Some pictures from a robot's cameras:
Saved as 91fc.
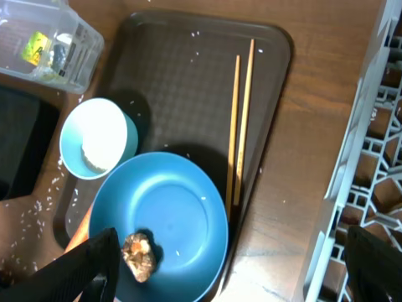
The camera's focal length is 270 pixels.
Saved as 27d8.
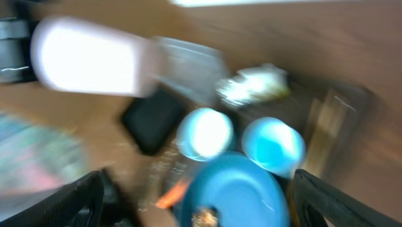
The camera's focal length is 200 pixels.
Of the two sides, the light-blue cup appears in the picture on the right.
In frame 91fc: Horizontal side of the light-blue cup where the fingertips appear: right
